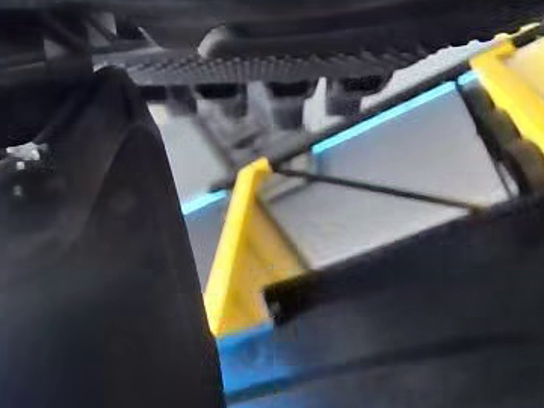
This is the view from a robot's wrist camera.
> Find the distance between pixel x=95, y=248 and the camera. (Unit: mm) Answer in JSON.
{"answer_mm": 59}
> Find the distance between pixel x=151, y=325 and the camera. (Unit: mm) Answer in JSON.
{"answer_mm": 69}
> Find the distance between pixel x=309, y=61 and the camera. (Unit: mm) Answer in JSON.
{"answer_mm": 70}
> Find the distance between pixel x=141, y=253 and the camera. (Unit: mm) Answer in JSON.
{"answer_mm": 67}
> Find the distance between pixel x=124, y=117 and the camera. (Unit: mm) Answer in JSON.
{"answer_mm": 64}
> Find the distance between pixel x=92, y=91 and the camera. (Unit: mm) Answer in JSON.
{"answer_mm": 59}
